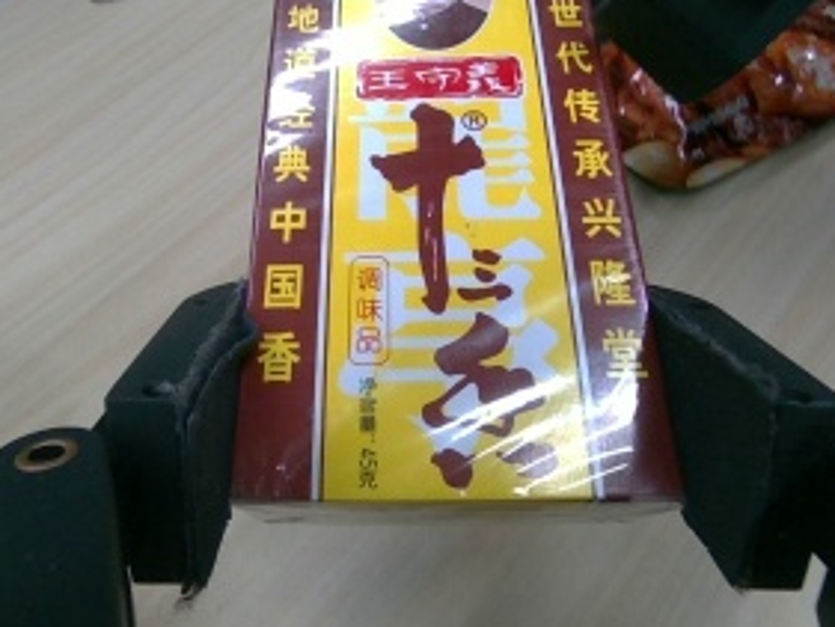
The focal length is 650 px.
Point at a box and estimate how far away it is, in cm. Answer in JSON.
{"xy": [453, 384], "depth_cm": 7.7}
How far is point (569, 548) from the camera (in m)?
0.153
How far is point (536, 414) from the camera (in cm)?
7.6
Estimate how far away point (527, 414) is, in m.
0.076
